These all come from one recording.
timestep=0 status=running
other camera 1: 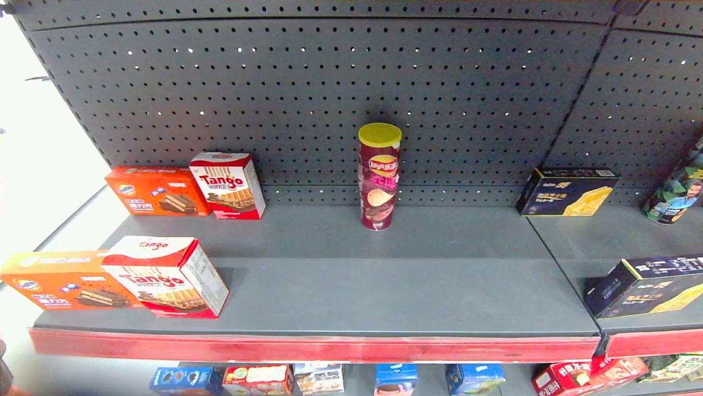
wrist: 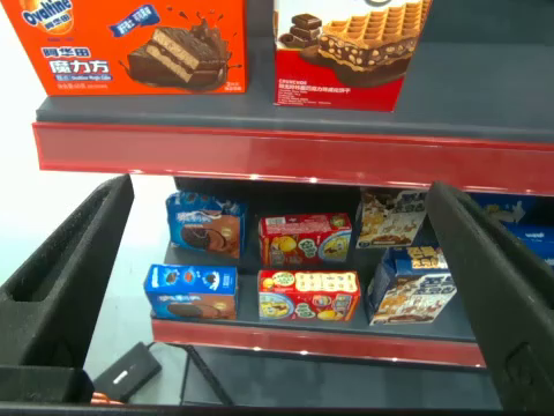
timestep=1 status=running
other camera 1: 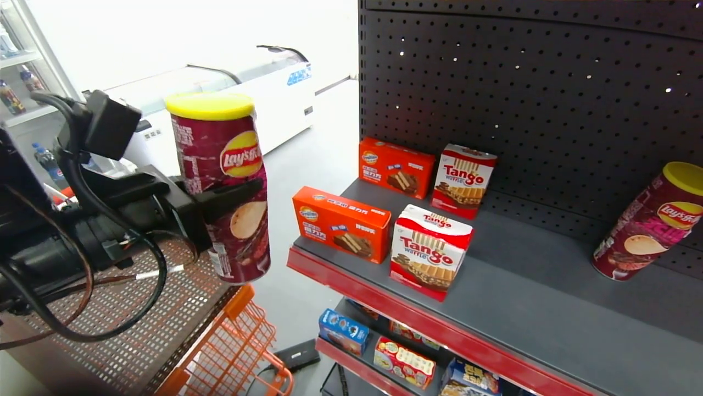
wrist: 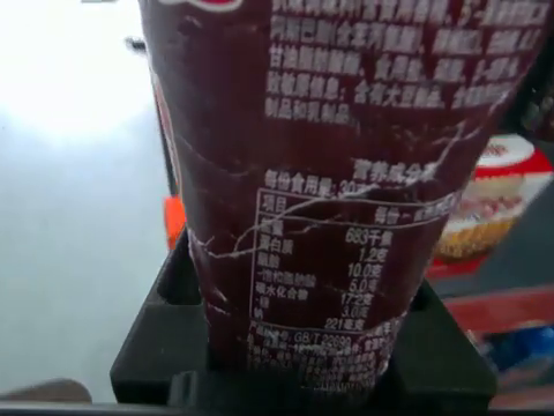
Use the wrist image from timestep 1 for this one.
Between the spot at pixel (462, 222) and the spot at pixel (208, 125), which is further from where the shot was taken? spot at pixel (462, 222)
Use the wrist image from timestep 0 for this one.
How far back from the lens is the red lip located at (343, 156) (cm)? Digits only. 30.4
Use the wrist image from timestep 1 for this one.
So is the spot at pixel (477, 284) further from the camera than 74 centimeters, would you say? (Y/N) N
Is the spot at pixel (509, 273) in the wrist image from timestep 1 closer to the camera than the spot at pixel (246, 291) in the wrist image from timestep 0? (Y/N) Y
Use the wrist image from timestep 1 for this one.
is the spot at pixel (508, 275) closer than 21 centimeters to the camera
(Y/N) N
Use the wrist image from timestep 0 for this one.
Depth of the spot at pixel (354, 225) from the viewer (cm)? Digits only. 65.8
